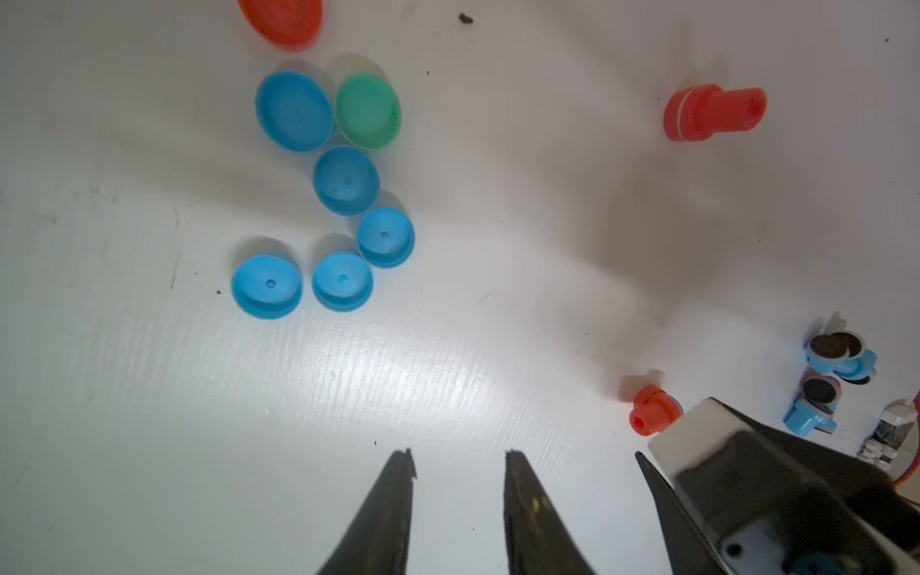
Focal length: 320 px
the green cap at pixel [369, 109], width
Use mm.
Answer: 26 mm.
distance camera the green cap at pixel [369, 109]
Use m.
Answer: 0.129 m.
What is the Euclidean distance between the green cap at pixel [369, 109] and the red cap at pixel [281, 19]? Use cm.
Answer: 3.8 cm.
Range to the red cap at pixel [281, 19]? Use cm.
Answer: 11.3 cm.
